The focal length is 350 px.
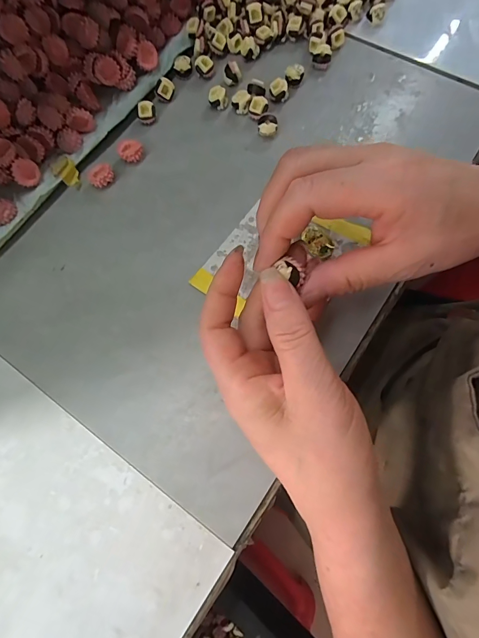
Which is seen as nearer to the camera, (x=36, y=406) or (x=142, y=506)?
(x=142, y=506)

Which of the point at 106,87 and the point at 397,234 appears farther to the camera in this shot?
the point at 106,87

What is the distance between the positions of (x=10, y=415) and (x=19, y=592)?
105 mm

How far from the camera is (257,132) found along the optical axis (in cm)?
29.4

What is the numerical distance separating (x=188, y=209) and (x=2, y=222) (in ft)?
0.46

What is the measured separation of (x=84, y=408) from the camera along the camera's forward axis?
23.6cm

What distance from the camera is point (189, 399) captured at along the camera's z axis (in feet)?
0.77

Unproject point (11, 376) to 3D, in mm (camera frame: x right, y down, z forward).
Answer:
(-161, 41, 246)

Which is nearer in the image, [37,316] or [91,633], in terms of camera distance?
[91,633]

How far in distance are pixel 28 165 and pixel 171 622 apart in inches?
12.69

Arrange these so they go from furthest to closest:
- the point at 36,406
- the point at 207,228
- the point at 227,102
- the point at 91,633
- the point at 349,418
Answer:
the point at 227,102, the point at 207,228, the point at 36,406, the point at 91,633, the point at 349,418

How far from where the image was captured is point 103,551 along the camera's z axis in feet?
0.69

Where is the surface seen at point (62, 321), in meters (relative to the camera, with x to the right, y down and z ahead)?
(-0.129, 0.002, 0.255)

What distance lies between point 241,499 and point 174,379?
87 millimetres

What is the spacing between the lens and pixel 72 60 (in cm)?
28.0

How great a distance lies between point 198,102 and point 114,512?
0.33 metres

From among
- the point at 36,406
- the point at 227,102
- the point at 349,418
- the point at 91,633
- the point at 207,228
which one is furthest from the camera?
the point at 227,102

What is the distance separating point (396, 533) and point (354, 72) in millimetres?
361

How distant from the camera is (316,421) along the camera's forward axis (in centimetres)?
15.7

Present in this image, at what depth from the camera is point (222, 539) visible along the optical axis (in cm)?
20.9

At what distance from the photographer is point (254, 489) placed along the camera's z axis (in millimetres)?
213

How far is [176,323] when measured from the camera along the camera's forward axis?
9.76 inches

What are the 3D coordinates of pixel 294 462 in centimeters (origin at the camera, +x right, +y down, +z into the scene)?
(2.6, 6.7, 16.3)
